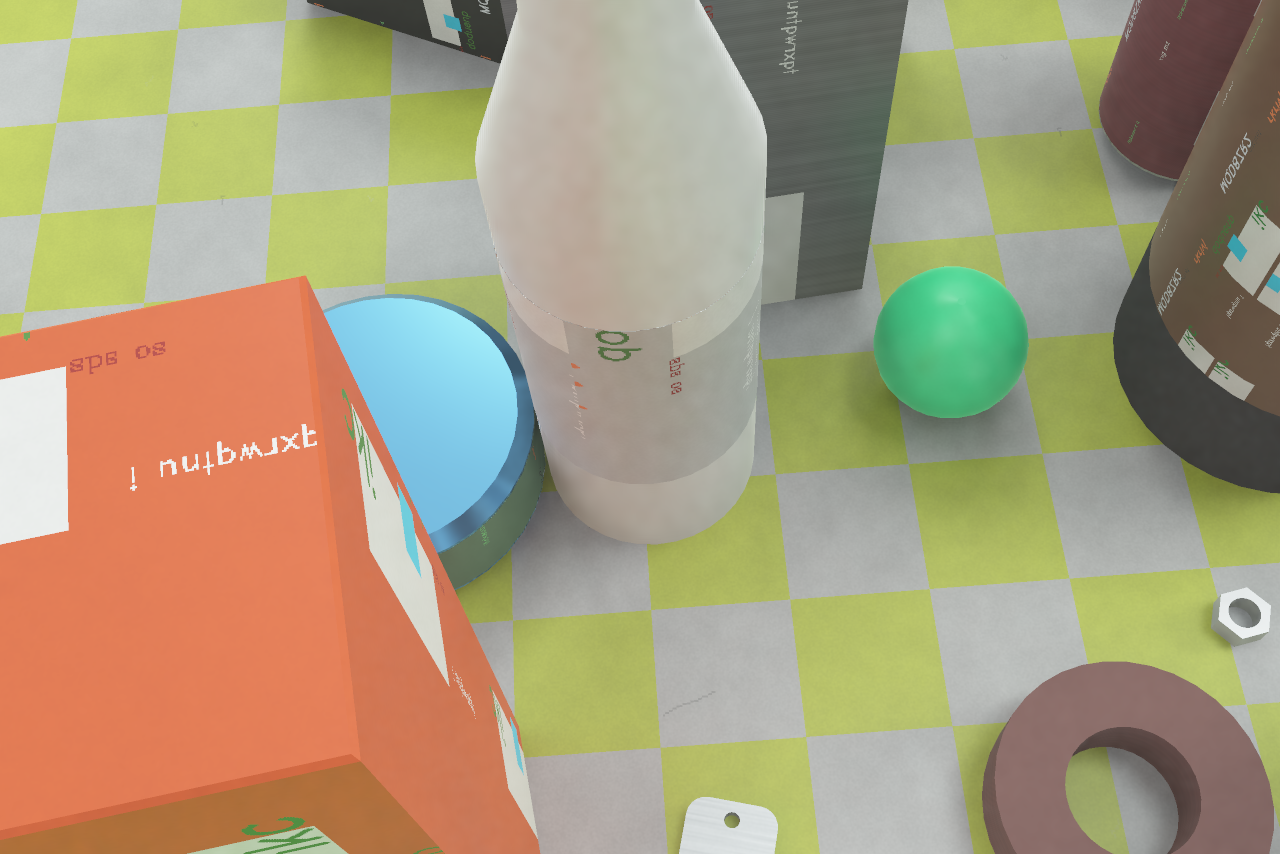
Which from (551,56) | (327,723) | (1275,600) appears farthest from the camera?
(1275,600)

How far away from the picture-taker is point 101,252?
0.452 meters

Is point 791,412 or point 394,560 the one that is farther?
point 791,412

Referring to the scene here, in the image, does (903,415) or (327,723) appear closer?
(327,723)

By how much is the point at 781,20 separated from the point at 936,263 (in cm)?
13.3

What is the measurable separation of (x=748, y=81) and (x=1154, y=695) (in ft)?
0.597

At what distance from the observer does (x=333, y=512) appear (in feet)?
0.544

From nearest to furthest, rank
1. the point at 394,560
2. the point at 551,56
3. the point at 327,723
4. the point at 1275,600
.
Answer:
the point at 327,723
the point at 394,560
the point at 551,56
the point at 1275,600

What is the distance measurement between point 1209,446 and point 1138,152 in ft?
0.342

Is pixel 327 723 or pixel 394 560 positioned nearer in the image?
pixel 327 723

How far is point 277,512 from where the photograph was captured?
0.165m

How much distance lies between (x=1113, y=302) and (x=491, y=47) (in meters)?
0.220

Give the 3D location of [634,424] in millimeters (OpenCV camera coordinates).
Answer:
(-1, -1, 330)

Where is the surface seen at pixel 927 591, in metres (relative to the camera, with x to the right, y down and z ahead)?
(0.079, 0.045, 0.384)

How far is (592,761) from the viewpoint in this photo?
0.367 m

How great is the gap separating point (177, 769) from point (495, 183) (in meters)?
0.152

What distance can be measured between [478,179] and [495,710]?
0.119m

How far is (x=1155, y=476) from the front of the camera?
39.6cm

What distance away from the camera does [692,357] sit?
308 millimetres

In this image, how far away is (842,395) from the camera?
413 millimetres

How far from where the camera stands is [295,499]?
0.543ft

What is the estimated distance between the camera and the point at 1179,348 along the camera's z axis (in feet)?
1.213

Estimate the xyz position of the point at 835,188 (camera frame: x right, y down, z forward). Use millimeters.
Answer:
(53, -65, 382)
